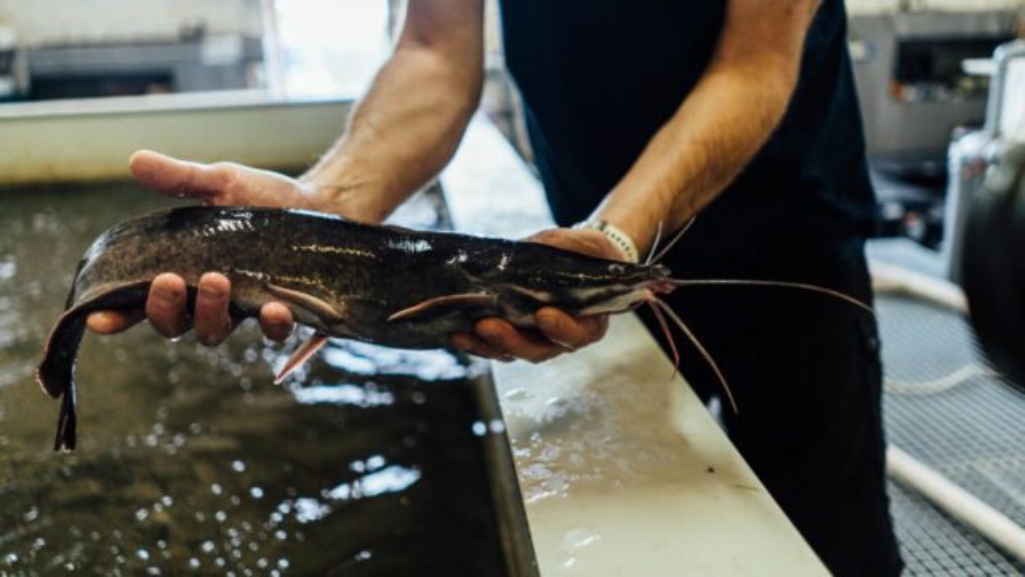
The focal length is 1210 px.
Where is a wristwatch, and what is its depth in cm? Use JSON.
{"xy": [615, 238], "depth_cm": 108.9}
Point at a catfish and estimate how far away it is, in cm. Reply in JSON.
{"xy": [351, 284], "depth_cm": 105.3}
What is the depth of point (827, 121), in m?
1.27
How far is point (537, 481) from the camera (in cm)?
99.9
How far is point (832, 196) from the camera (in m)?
1.28
